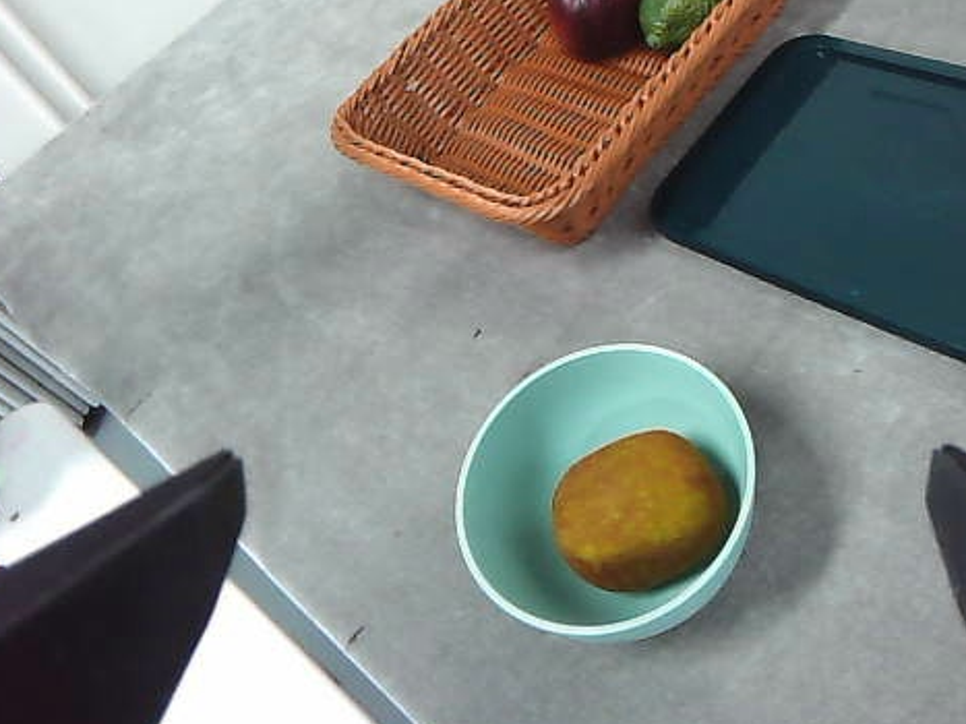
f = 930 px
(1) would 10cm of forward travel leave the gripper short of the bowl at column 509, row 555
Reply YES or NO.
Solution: YES.
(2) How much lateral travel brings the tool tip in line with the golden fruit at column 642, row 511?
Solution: With respect to the gripper tips, the lateral displacement of the golden fruit at column 642, row 511 is 2.1cm to the right.
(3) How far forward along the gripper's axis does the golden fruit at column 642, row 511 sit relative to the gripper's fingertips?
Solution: Measured along the approach axis, the fingertips are short of the golden fruit at column 642, row 511 by 19.3cm.
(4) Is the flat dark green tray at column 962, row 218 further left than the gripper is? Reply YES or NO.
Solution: NO.
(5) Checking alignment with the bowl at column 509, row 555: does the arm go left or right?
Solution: From the hand's current position, the bowl at column 509, row 555 is to the left.
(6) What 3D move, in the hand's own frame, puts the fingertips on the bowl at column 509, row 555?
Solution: The TCP reaches the bowl at column 509, row 555 after a tool-frame translation of 3.1cm to the left, 18.1cm down and 20.7cm forward.
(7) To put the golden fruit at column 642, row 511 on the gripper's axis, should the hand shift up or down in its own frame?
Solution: In the gripper frame, pointing straight at the golden fruit at column 642, row 511 requires the gripper to move down.
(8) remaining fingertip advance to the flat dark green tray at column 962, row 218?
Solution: Along the gripper's pointing direction, the flat dark green tray at column 962, row 218 lies ahead of the fingertips by 31.7cm.
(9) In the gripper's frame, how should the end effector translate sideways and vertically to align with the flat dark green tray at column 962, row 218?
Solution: The in-plane displacement from the gripper axis to the flat dark green tray at column 962, row 218 amounts to 17.9cm to the right and 7.3cm down.
